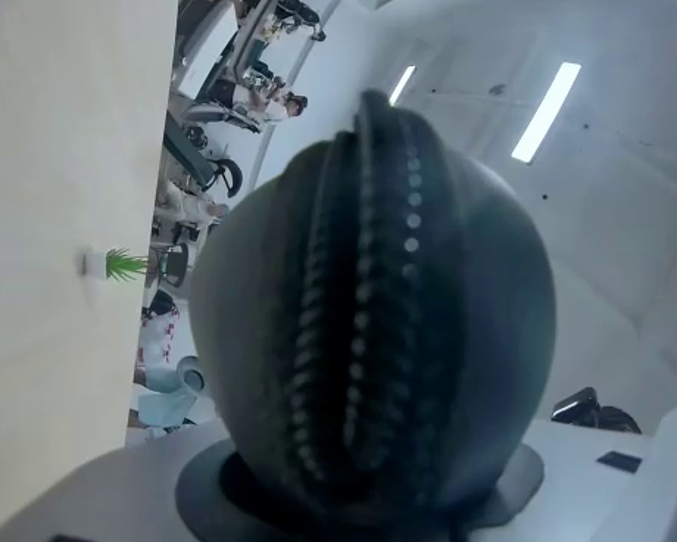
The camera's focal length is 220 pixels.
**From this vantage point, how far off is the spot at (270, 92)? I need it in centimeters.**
I'd say 186.9 centimeters.

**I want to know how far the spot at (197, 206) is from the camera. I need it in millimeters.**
I'd say 2562 millimeters.

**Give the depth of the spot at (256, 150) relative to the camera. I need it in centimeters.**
Looks like 400.7 centimeters.

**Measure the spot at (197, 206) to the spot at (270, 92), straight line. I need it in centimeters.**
Around 159.2 centimeters, point to point.

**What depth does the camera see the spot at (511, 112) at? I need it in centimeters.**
Roughly 209.3 centimeters from the viewpoint.

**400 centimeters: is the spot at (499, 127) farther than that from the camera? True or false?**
False

